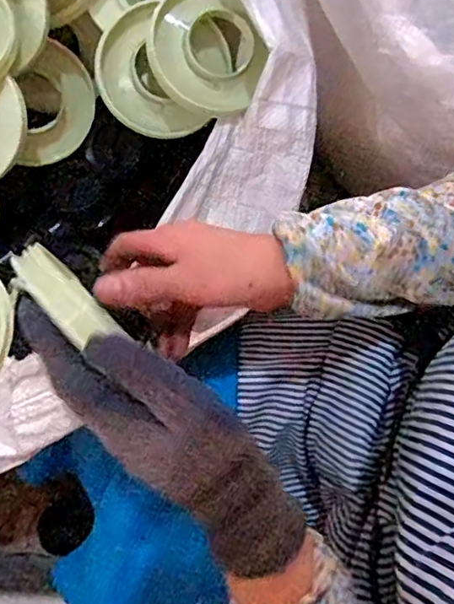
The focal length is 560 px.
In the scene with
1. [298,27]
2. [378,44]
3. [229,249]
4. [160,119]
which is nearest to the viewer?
[229,249]

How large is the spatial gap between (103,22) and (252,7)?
158 millimetres

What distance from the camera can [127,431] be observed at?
0.309 metres

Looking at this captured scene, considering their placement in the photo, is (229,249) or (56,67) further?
(56,67)

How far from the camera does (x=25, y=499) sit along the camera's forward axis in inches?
32.95

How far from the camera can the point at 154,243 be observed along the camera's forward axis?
0.371 metres

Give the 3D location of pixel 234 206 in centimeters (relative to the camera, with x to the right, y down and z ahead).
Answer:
(0.7, -9.0, 51.1)

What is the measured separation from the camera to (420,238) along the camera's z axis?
0.364m

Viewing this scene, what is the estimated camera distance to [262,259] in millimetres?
353

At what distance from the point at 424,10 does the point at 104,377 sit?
32.8cm

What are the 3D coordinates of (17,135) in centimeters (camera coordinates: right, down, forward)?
(-18.9, -15.1, 49.4)

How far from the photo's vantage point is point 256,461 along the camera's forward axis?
32.3cm

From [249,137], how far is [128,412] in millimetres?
275

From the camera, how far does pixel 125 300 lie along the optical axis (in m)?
0.340

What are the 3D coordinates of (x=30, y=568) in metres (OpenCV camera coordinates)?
(-0.262, 0.349, 0.822)

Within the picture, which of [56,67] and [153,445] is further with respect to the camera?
[56,67]

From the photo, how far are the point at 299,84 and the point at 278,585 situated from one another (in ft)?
1.219

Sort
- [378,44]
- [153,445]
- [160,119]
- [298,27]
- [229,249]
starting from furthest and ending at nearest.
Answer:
1. [160,119]
2. [298,27]
3. [378,44]
4. [229,249]
5. [153,445]

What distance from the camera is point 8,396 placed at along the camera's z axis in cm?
46.9

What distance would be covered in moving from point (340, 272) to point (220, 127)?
0.239 m

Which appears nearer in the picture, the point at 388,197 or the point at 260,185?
the point at 388,197

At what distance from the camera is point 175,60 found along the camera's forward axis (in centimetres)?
50.8
